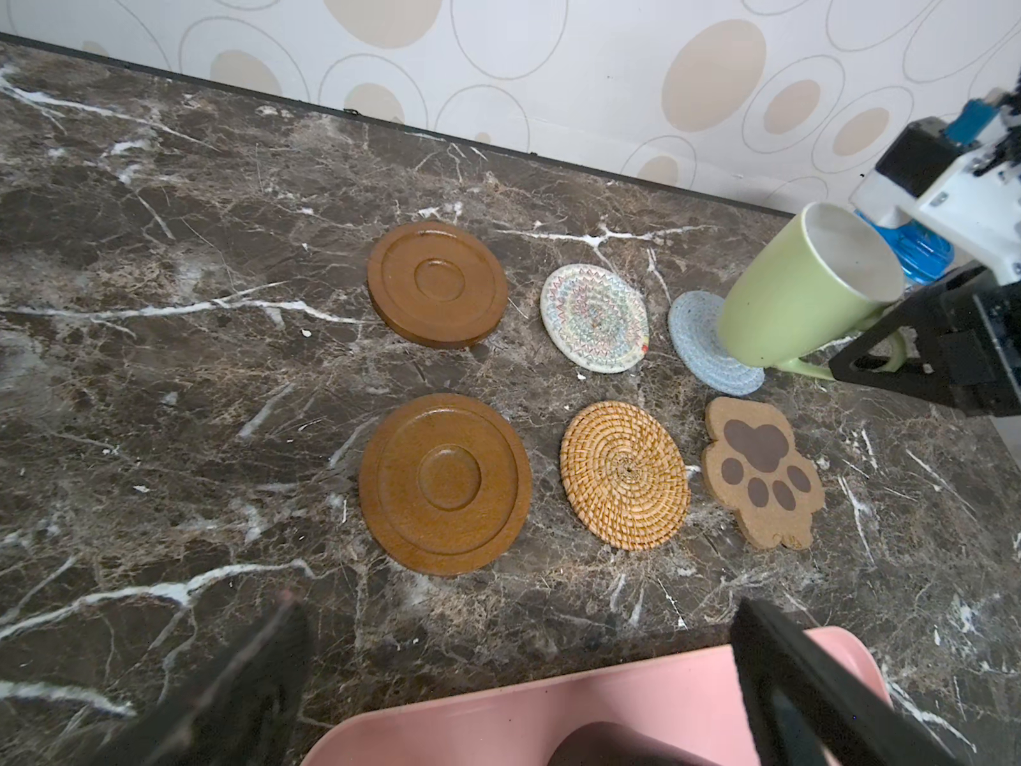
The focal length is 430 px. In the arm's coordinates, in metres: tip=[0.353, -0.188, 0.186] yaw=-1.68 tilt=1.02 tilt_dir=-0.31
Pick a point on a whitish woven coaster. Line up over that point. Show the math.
Whitish woven coaster: pixel (595, 316)
Going straight down, the gripper lands at: (421, 644)
Error right in the image ≈ 0.124 m
Error up in the image ≈ 0.233 m
Image right, in the arm's axes = (cos(yaw), sin(yaw)) = (cos(-1.68), sin(-1.68)) = (-0.109, -0.994)
Image up, in the arm's axes = (-sin(yaw), cos(yaw)) = (0.994, -0.109)
Move = error right · image right + error up · image up = 0.124 · (-0.109, -0.994) + 0.233 · (0.994, -0.109) = (0.218, -0.149) m
Target = tip + move = (0.353, -0.188) + (0.218, -0.149) = (0.571, -0.337) m
Distance to move = √(0.218² + (-0.149)²) = 0.264 m
Lined up before moving (within 0.02 m)? 0.264 ≥ 0.02, so no
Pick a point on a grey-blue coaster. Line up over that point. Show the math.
Grey-blue coaster: pixel (694, 332)
Going straight down, the gripper lands at: (421, 644)
Error right in the image ≈ 0.228 m
Error up in the image ≈ 0.238 m
Image right, in the arm's axes = (cos(yaw), sin(yaw)) = (cos(-1.68), sin(-1.68)) = (-0.109, -0.994)
Image up, in the arm's axes = (-sin(yaw), cos(yaw)) = (0.994, -0.109)
Move = error right · image right + error up · image up = 0.228 · (-0.109, -0.994) + 0.238 · (0.994, -0.109) = (0.212, -0.253) m
Target = tip + move = (0.353, -0.188) + (0.212, -0.253) = (0.565, -0.441) m
Distance to move = √(0.212² + (-0.253)²) = 0.330 m
Lined up before moving (within 0.02 m)? 0.330 ≥ 0.02, so no
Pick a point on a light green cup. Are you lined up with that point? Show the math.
Light green cup: pixel (790, 299)
Going straight down, the gripper lands at: (421, 644)
Error right in the image ≈ 0.222 m
Error up in the image ≈ 0.194 m
Image right, in the arm's axes = (cos(yaw), sin(yaw)) = (cos(-1.68), sin(-1.68)) = (-0.109, -0.994)
Image up, in the arm's axes = (-sin(yaw), cos(yaw)) = (0.994, -0.109)
Move = error right · image right + error up · image up = 0.222 · (-0.109, -0.994) + 0.194 · (0.994, -0.109) = (0.169, -0.242) m
Target = tip + move = (0.353, -0.188) + (0.169, -0.242) = (0.522, -0.430) m
Distance to move = √(0.169² + (-0.242)²) = 0.295 m
Lined up (within 0.02 m)? 0.295 ≥ 0.02, so no
